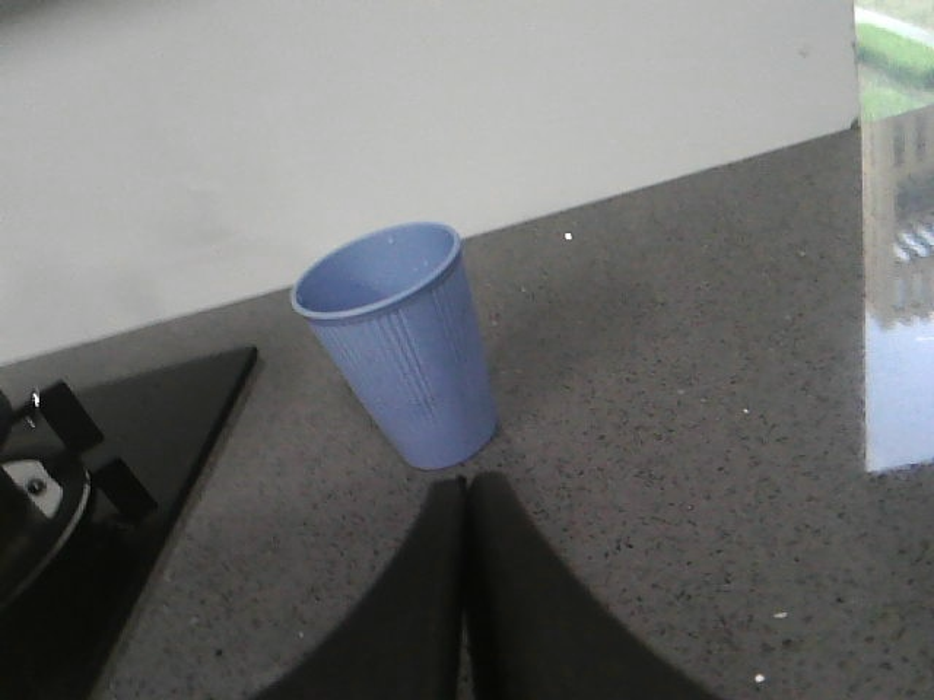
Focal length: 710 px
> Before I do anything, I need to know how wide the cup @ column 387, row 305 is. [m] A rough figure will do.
About 0.07 m
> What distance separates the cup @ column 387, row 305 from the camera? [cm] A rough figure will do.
About 29 cm
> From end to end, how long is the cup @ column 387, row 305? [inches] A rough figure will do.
About 5 in
